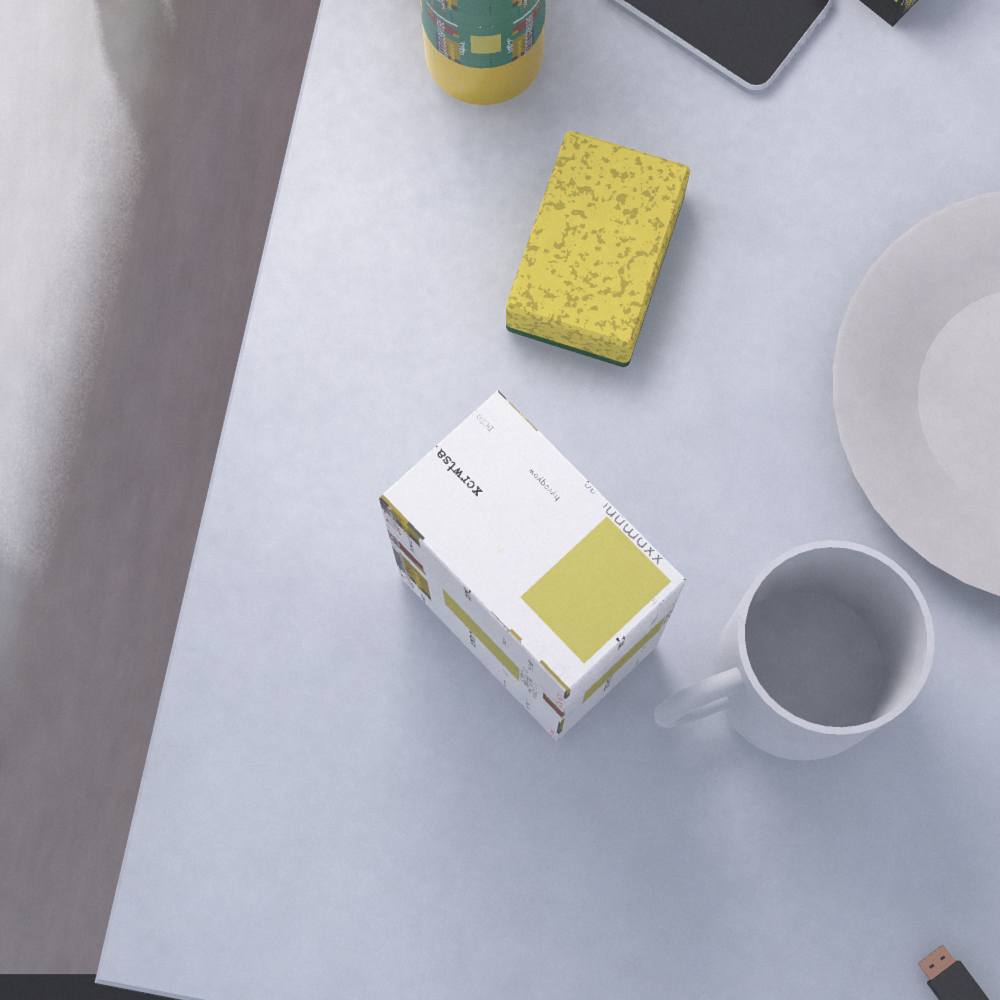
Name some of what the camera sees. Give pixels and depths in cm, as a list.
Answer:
- sponge (596, 248): 90.0 cm

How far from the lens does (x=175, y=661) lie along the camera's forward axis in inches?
34.91

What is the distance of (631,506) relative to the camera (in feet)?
2.965

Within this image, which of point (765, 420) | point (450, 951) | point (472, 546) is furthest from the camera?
point (765, 420)

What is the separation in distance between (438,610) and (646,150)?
258mm

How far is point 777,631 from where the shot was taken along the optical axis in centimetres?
88.5

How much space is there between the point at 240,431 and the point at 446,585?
183 millimetres

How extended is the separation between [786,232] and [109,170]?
33.0 cm

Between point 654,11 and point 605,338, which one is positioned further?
point 654,11

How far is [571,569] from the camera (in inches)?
29.06

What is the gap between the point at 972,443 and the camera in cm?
90.6

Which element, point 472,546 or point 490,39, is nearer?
point 472,546

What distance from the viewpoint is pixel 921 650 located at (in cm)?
79.8

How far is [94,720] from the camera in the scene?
42.56 inches

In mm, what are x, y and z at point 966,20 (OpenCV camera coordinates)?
(236, -243, 964)

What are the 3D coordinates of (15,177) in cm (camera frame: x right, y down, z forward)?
(-19.9, -13.2, 78.1)

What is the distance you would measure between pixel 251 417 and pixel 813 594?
280 millimetres

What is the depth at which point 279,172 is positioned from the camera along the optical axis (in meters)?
1.332
